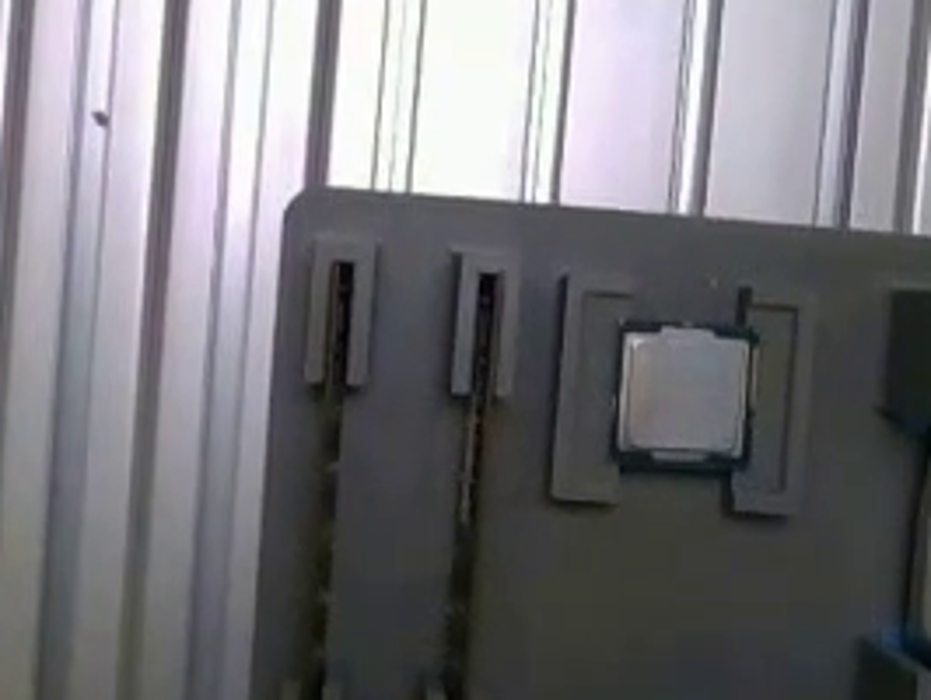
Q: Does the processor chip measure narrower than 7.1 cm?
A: yes
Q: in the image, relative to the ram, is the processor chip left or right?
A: right
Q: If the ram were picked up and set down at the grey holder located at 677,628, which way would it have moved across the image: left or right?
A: right
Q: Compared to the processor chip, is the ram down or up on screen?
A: down
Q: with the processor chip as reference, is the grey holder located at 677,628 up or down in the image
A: down
